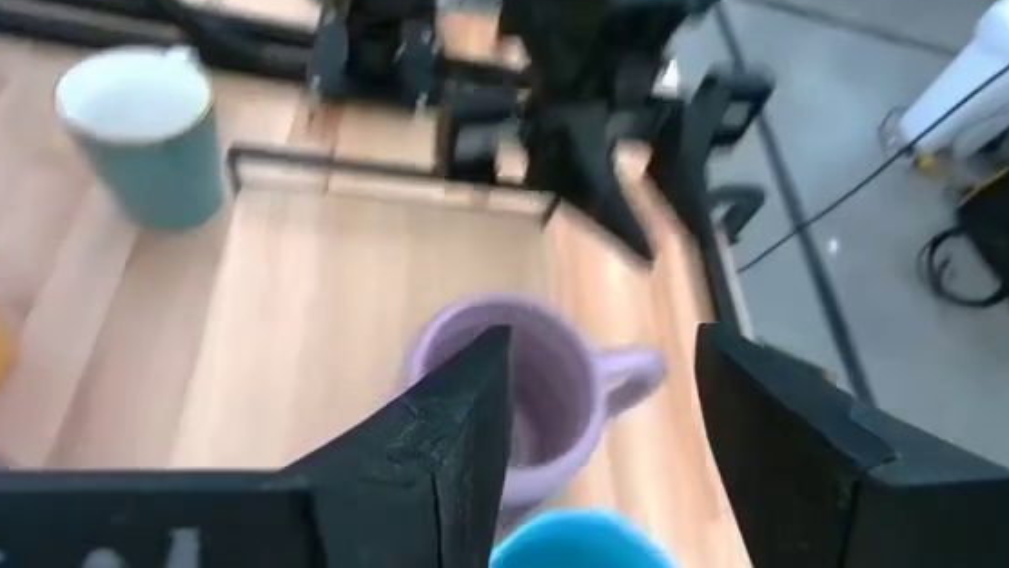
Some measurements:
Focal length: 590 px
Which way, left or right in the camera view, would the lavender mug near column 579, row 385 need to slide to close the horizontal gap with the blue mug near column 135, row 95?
left
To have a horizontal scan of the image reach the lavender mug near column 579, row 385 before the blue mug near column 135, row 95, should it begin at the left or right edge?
right
